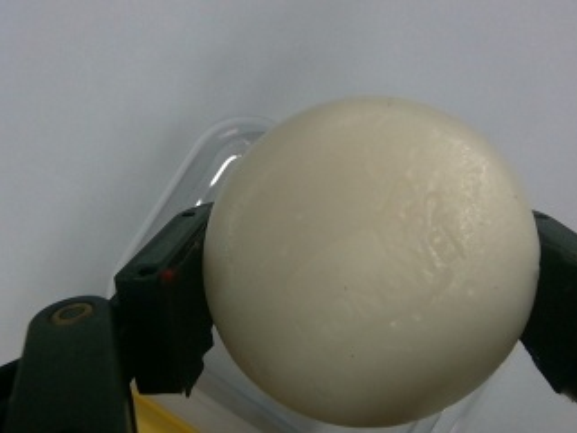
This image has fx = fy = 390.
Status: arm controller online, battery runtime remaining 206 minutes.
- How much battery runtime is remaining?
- 206 minutes
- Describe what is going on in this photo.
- A dark two-fingered gripper is holding a smooth, round, cream-white object. Beneath it is a clear plastic container on a pale surface, with a bit of something yellow at the bottom edge.
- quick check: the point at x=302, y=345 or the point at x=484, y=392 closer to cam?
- the point at x=302, y=345
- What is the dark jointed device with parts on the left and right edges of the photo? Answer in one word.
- Gripper
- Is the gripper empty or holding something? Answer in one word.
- Holding
